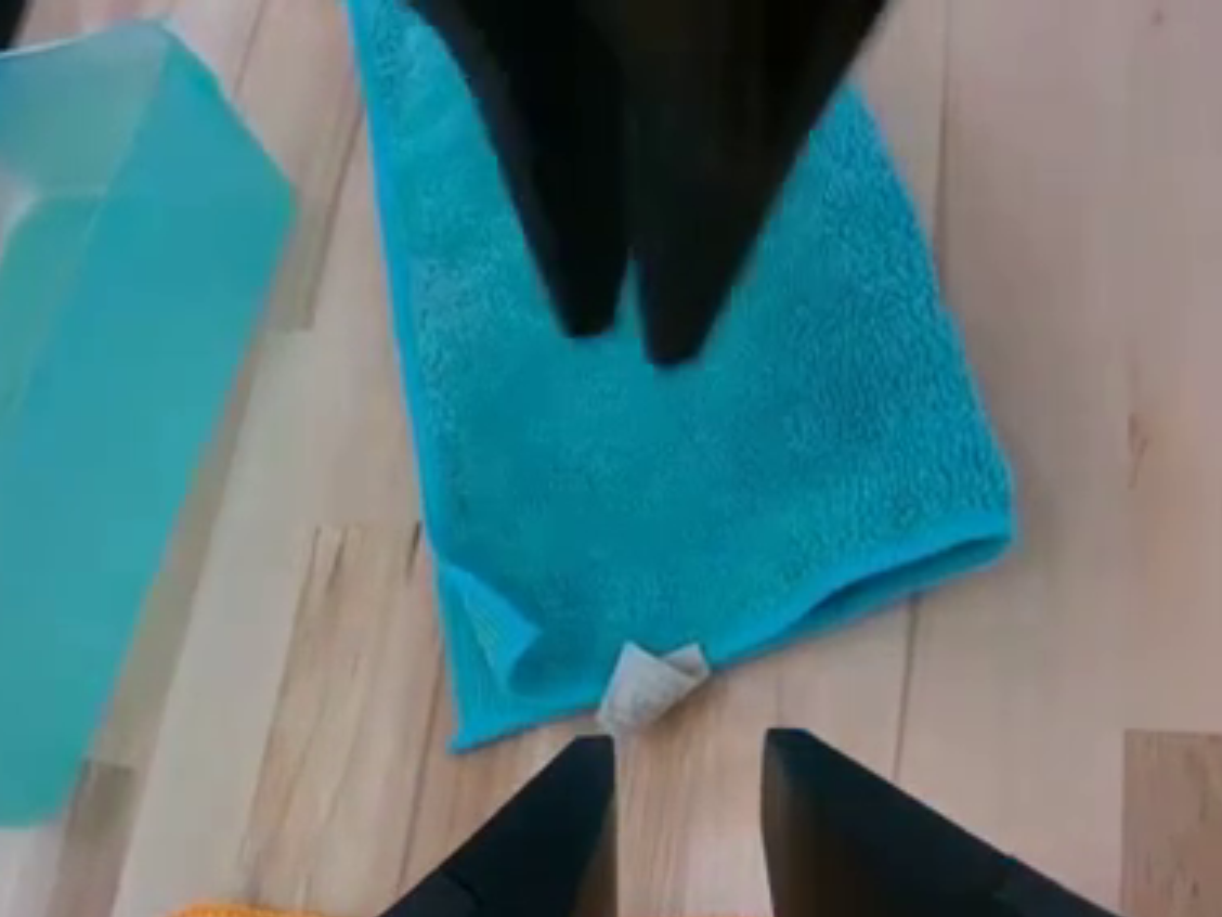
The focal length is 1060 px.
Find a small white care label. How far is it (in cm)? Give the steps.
Pixel: (651, 681)
Opposite edges: (599, 718), (684, 647)
Apparent span = √((684 − 599)² + (718 − 647)²) = 111 px
True span ≈ 2.7 cm
Distance from the camera = focal length × true span ÷ apparent span = 1060 × 2.7 ÷ 111 = 25.8 cm
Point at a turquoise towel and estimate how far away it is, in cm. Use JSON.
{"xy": [716, 502], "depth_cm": 26.6}
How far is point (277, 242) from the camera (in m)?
0.375
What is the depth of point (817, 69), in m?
0.161
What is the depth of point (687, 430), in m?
0.277
